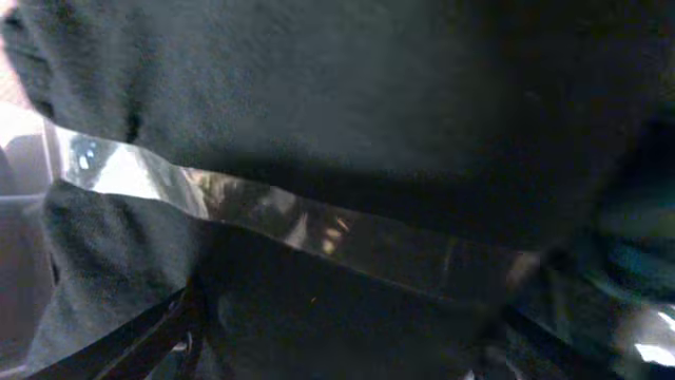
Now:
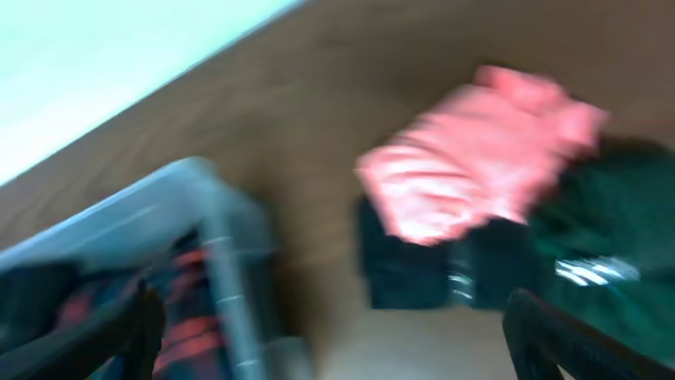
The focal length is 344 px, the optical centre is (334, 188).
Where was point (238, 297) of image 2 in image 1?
out of view
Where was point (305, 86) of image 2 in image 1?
out of view
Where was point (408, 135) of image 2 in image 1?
out of view
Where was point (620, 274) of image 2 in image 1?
out of view
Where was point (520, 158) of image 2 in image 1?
out of view
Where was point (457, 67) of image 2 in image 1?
out of view
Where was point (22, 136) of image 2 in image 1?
out of view
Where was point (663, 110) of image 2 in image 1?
out of view
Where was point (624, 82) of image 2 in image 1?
out of view
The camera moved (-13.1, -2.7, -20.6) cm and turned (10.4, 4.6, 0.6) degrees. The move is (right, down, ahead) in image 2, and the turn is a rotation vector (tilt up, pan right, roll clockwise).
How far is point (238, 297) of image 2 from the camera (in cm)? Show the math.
In image 1: out of view, so can't triangulate
Depth by eye ≈ 27.7 cm
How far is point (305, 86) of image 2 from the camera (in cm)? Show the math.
In image 1: out of view, so can't triangulate
Depth by eye ≈ 45.6 cm
